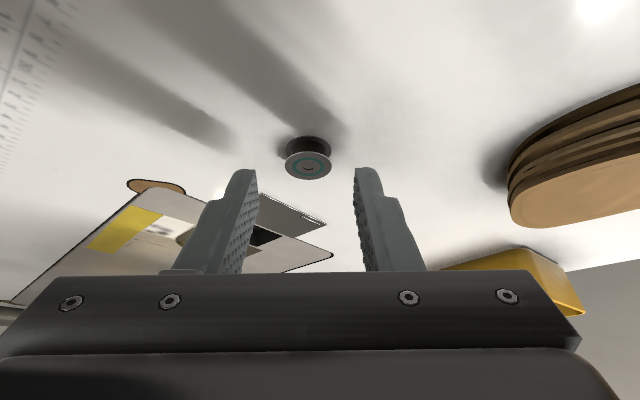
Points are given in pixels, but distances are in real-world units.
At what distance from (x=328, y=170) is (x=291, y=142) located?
25mm

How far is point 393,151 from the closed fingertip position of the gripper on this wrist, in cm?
5.5

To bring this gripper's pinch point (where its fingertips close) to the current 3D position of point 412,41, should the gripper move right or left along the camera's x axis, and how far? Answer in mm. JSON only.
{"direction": "right", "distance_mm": 42}

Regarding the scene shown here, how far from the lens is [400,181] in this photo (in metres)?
0.210

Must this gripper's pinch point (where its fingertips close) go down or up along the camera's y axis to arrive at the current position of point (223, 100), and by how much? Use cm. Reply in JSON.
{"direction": "up", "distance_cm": 3.8}

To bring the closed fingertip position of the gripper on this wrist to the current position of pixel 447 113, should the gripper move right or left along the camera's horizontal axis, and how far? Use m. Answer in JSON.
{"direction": "right", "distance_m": 0.068}

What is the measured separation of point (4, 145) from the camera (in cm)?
17.7

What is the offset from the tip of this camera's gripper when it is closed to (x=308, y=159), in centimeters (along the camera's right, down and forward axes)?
(0.1, -1.4, 0.8)

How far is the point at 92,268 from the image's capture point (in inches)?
13.97

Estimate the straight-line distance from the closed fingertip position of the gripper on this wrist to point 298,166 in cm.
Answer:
1.8

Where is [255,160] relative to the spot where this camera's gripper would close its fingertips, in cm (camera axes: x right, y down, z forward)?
(-3.0, -1.6, 2.7)

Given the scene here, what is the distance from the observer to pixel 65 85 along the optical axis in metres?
0.143

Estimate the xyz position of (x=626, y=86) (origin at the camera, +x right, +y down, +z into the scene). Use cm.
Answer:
(13.4, -4.9, 14.5)

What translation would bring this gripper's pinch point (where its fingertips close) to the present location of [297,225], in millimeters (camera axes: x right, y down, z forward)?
(-11, 27, 99)

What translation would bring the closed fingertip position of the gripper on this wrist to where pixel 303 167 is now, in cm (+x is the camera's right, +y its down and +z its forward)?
(-0.2, -1.1, 1.5)

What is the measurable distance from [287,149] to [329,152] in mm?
23

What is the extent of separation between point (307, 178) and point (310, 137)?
0.082 feet

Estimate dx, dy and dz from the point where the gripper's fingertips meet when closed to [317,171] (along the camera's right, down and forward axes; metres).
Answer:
(0.006, -0.009, 0.017)

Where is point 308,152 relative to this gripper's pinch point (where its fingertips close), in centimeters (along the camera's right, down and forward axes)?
(0.1, -1.7, 0.3)

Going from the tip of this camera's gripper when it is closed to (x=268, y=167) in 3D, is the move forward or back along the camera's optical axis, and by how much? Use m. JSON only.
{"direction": "forward", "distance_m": 0.033}
